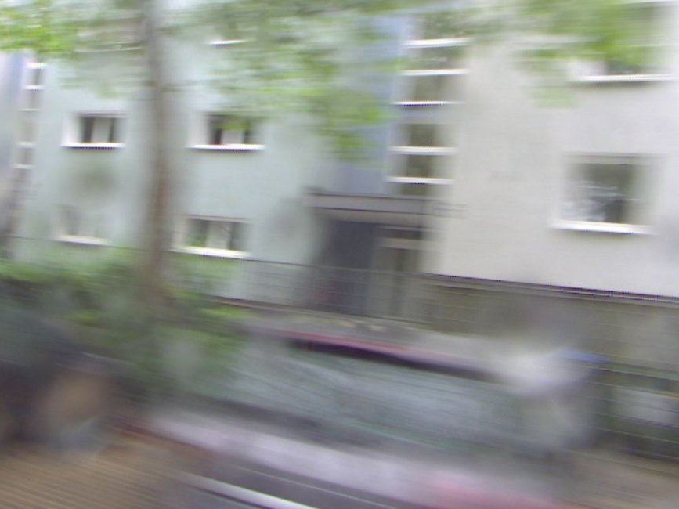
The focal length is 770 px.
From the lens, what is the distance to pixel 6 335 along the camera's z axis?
6462 mm

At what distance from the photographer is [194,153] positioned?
20715 millimetres

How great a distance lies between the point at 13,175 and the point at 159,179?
19.8m

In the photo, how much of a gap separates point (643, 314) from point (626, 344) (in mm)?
524

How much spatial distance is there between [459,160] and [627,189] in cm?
315

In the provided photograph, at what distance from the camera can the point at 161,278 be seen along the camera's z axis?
28.3ft

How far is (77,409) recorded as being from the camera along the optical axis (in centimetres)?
660

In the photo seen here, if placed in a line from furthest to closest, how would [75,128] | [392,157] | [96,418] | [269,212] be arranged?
[75,128]
[392,157]
[269,212]
[96,418]

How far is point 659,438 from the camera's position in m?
11.2

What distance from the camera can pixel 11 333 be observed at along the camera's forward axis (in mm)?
6643

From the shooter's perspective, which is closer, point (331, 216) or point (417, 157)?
point (331, 216)

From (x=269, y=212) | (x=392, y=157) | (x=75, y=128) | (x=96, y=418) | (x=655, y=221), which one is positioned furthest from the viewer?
(x=75, y=128)

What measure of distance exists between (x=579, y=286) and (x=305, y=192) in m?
6.96

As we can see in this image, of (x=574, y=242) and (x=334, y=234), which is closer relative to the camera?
(x=574, y=242)

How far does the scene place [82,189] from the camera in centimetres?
2204

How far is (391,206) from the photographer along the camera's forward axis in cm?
1868

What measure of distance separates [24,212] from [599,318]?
54.9 feet

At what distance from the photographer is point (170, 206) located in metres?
8.80

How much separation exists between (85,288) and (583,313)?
9.39m

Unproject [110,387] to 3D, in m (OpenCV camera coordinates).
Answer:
(-2.21, 1.23, 7.15)

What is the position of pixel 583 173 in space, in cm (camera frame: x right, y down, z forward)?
(466, -150, 1629)

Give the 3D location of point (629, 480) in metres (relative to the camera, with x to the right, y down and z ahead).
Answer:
(3.47, 2.67, 10.02)

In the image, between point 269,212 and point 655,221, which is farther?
point 269,212
